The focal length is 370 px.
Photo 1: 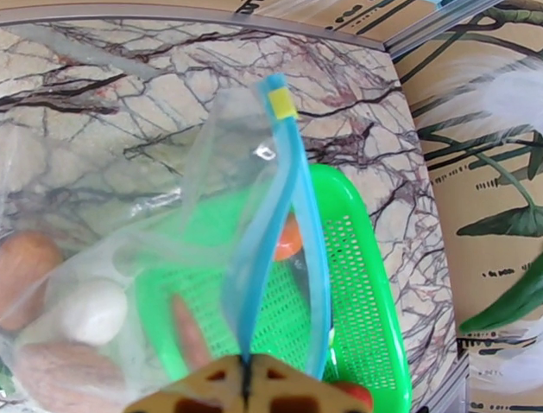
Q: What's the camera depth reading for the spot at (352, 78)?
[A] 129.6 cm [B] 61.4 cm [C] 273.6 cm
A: [B]
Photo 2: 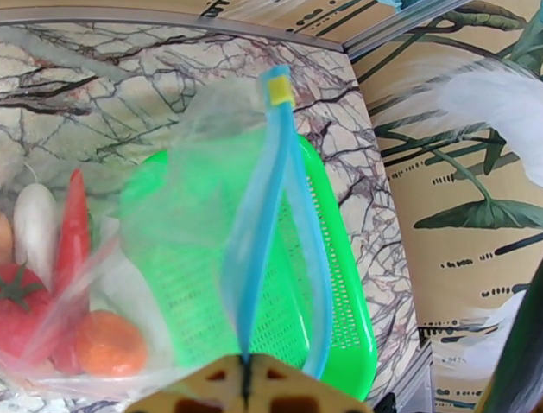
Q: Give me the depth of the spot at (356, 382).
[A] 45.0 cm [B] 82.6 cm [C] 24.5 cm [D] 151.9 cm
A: [A]
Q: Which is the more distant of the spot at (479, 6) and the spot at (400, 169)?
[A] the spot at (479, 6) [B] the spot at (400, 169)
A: [B]
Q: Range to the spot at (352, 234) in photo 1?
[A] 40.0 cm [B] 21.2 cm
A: [A]
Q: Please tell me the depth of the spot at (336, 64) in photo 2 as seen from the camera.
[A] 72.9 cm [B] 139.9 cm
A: [A]
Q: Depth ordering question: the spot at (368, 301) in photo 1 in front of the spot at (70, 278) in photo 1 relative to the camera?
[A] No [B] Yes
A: [A]
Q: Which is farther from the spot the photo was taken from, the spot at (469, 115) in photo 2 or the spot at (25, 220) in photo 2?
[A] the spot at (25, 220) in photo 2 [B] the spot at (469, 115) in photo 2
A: [B]
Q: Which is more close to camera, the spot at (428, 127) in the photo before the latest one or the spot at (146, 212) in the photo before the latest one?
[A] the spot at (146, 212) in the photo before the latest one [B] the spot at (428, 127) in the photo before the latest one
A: [A]
